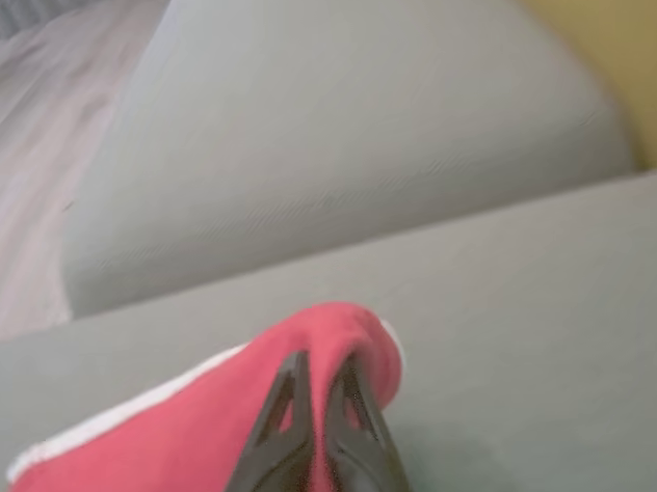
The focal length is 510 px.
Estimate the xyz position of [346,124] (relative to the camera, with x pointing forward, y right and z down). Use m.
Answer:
(0.493, 0.016, -0.110)

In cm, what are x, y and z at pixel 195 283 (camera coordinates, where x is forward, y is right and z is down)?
(46.9, -12.2, 3.5)

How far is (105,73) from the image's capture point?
6.947ft

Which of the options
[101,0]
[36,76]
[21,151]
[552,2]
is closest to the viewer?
[552,2]

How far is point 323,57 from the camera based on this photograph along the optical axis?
597 millimetres

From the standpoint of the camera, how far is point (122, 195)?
0.516 meters

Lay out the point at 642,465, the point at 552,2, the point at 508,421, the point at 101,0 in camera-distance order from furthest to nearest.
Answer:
the point at 101,0
the point at 552,2
the point at 508,421
the point at 642,465

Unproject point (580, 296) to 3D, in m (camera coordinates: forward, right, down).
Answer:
(0.253, 0.124, 0.025)

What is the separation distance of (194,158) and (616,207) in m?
0.372

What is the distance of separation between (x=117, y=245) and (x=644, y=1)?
0.493 meters

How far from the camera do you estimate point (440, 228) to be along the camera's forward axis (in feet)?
1.123

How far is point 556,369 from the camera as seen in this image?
221 millimetres

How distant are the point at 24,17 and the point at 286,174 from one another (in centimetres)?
360.8

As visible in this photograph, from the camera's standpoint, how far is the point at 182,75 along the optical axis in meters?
0.694

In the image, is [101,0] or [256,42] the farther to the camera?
[101,0]

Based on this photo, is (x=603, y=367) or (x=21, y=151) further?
(x=21, y=151)

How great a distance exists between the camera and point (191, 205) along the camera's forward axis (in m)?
0.479

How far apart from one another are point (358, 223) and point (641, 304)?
0.821 feet

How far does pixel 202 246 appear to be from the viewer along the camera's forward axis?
0.465m

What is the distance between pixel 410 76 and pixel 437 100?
54mm

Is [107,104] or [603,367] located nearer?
[603,367]

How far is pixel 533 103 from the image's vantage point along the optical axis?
0.465m
